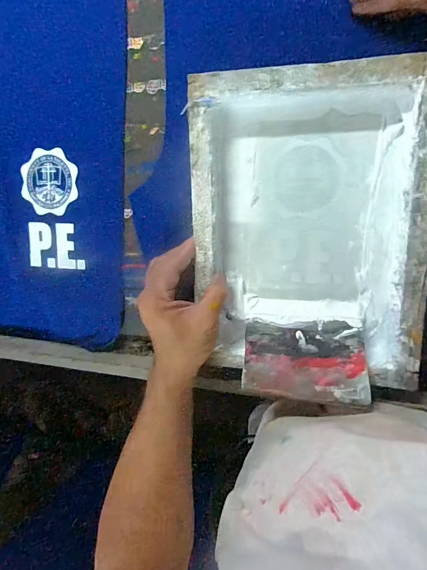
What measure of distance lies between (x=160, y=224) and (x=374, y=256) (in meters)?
0.264

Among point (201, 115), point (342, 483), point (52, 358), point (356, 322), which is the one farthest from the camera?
point (52, 358)

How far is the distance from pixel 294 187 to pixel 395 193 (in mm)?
106

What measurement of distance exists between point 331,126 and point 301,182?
6.5 cm

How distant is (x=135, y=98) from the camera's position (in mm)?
436

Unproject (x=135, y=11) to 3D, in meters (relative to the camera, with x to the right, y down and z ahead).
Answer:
(-0.097, -0.339, 0.422)

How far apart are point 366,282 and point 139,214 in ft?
0.957

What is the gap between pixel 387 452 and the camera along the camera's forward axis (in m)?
0.327

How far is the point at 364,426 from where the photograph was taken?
1.184 feet

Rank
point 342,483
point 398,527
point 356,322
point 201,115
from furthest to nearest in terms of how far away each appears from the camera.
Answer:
point 356,322 → point 201,115 → point 342,483 → point 398,527

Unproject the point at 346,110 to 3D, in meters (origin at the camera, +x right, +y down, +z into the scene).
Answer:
(0.139, -0.185, 0.376)

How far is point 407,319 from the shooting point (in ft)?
1.247

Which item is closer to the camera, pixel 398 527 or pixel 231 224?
pixel 398 527

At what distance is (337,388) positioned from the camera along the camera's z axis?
14.85 inches

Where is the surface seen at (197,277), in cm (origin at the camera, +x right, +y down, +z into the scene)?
(-2.0, -0.9, 41.9)

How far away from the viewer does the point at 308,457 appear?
1.188 feet

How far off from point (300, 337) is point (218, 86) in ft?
0.934

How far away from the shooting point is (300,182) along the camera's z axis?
1.344 feet

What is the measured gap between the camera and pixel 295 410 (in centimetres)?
43.5

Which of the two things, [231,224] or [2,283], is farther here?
[2,283]

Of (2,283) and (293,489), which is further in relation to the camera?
(2,283)

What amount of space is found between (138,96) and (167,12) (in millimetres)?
101

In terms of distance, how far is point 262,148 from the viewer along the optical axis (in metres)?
0.407
